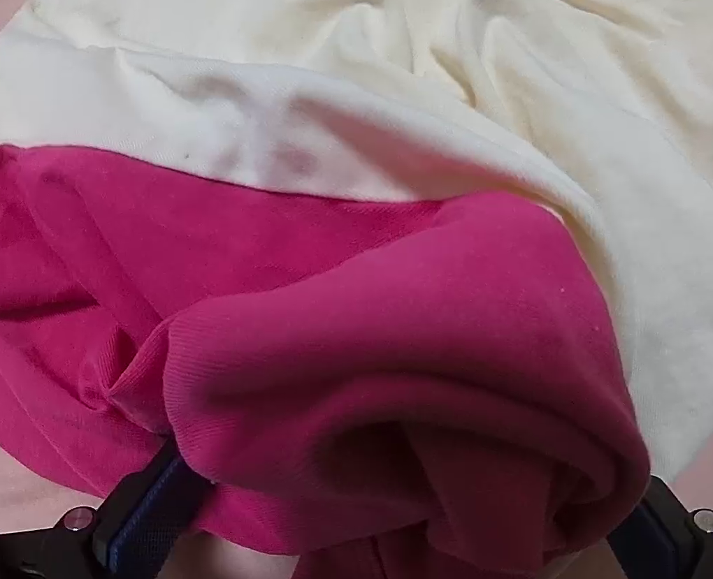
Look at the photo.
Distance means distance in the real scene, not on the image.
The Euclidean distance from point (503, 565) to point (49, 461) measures thirteen centimetres.
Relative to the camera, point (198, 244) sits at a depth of nine centimetres.
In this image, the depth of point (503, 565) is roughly six centimetres.
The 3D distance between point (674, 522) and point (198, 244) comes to twelve centimetres.
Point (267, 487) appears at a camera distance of seven centimetres.
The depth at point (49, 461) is ten centimetres.
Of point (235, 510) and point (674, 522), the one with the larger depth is point (235, 510).
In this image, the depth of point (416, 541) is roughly eight centimetres.
